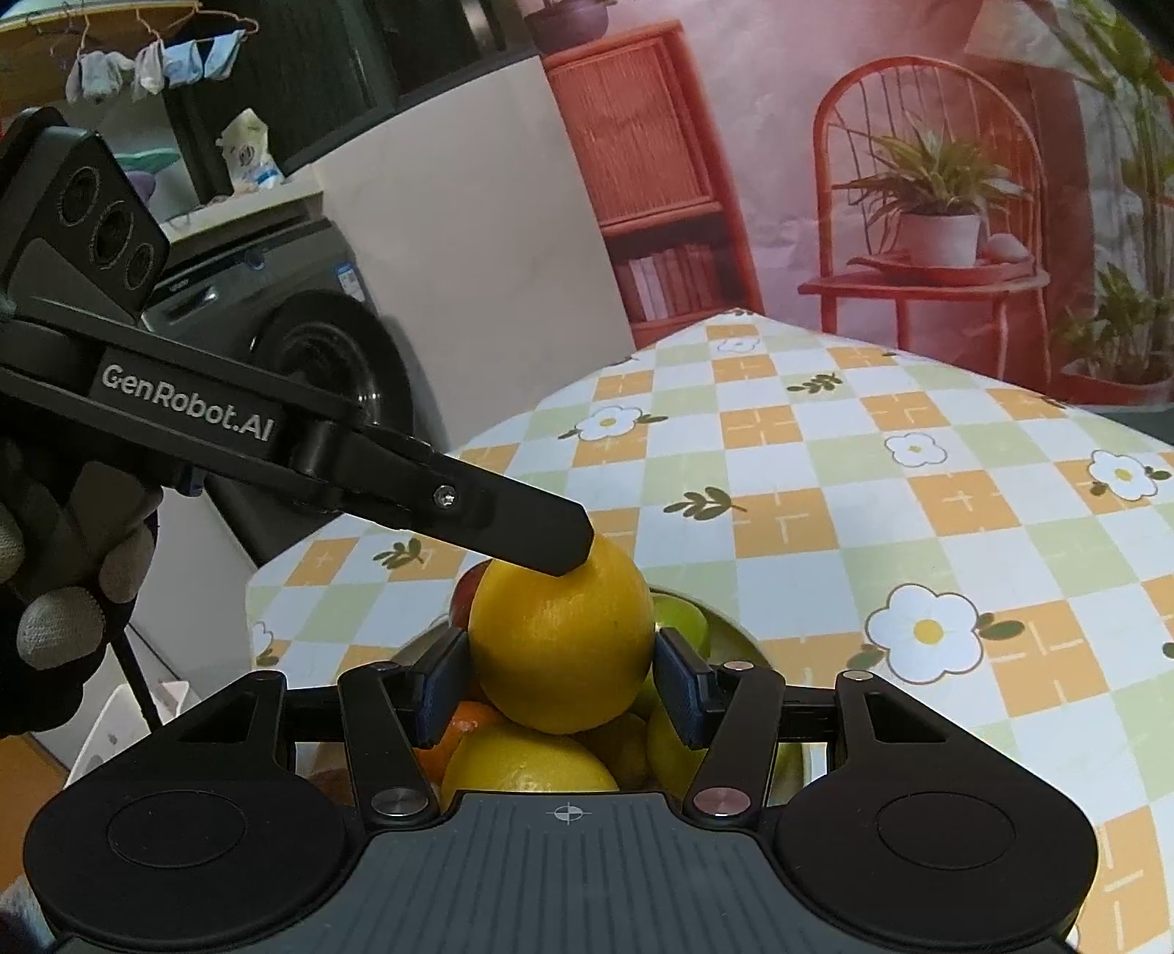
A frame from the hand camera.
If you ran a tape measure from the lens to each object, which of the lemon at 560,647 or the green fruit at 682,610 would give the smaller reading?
The lemon.
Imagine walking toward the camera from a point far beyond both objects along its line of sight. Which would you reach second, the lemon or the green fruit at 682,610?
The lemon.
